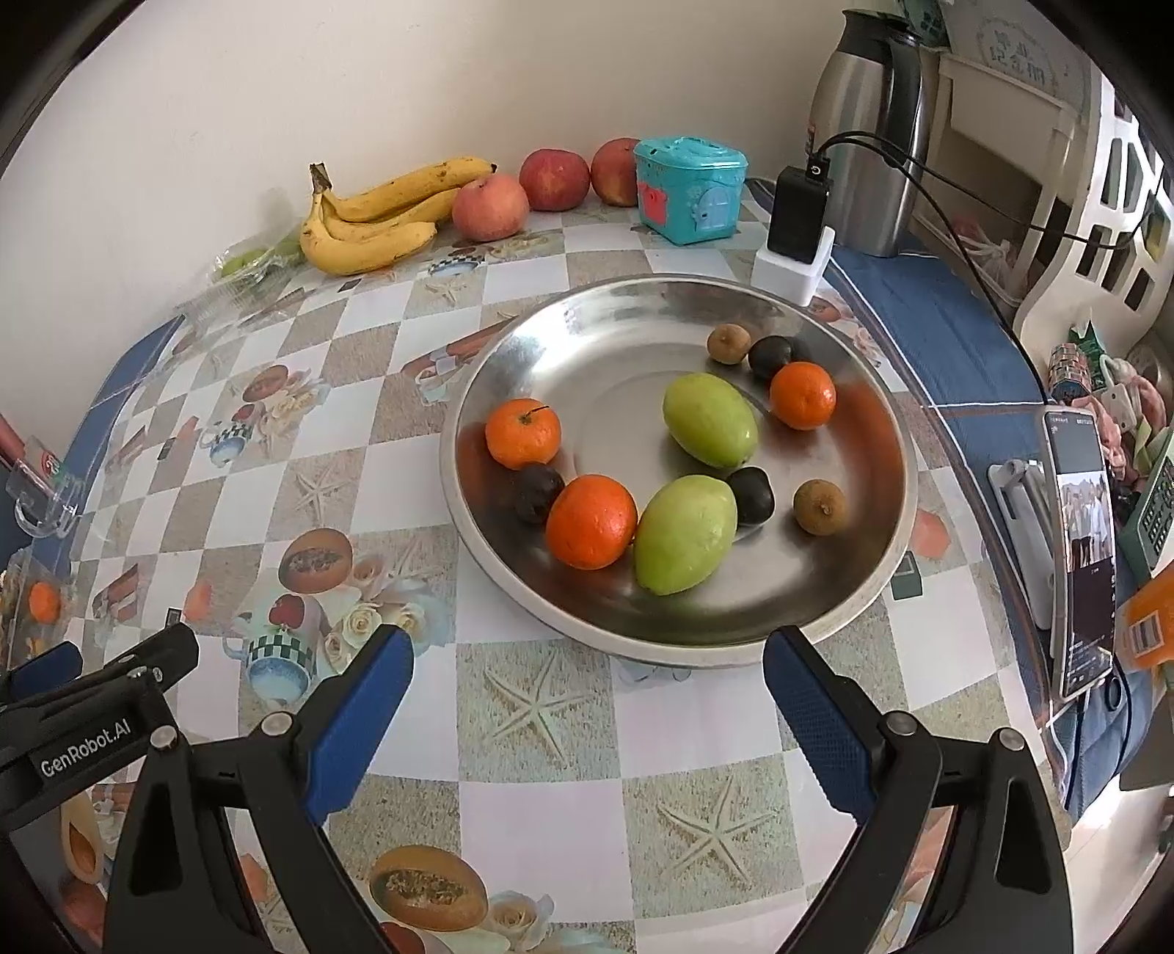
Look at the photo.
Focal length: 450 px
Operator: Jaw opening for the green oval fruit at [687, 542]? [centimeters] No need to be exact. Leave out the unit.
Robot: 4
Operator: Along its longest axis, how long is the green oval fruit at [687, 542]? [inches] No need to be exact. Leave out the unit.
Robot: 2
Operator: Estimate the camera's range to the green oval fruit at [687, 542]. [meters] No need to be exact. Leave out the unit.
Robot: 0.17
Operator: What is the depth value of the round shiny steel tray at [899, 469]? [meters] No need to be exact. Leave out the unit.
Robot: 0.18
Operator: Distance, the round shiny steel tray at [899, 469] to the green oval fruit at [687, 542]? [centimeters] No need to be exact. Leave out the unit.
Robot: 12
